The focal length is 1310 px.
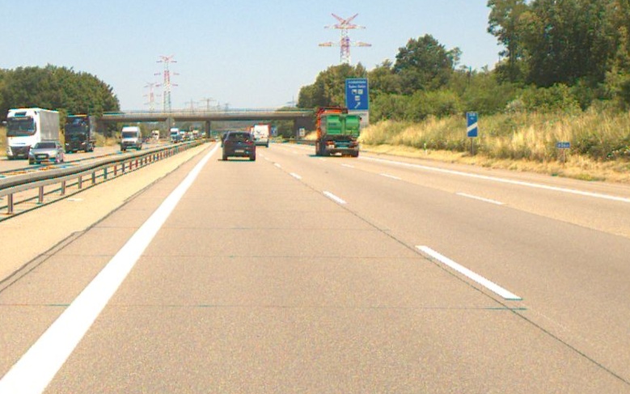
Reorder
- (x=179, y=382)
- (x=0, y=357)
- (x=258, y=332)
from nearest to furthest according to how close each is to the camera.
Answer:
(x=179, y=382), (x=0, y=357), (x=258, y=332)

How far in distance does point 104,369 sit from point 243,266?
6.62 metres

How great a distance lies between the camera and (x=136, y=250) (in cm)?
1712

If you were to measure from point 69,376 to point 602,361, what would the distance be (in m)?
3.64

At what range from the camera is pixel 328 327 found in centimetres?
1052

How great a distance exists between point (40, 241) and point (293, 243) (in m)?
3.64

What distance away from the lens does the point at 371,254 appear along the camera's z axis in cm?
1696

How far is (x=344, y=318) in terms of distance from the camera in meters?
11.0

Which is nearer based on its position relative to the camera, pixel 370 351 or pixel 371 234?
pixel 370 351

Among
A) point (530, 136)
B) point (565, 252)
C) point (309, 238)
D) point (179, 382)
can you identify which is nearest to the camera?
point (179, 382)

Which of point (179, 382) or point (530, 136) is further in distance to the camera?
point (530, 136)

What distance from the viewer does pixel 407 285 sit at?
1353cm

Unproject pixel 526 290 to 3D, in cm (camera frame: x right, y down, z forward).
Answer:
(209, 89, 1316)

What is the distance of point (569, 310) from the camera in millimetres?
11765

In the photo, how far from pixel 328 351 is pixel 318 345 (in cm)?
43

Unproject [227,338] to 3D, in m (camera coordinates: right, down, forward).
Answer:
(-0.66, 1.02, 9.88)

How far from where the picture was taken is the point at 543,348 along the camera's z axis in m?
9.64

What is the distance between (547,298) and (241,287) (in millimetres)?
2987

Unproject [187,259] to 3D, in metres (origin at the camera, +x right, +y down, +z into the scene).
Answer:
(-1.56, 0.72, 15.89)

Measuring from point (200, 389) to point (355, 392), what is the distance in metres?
0.93

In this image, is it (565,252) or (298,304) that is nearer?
(298,304)

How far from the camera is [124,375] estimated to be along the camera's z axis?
8.31 metres

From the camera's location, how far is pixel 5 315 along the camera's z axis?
36.0ft
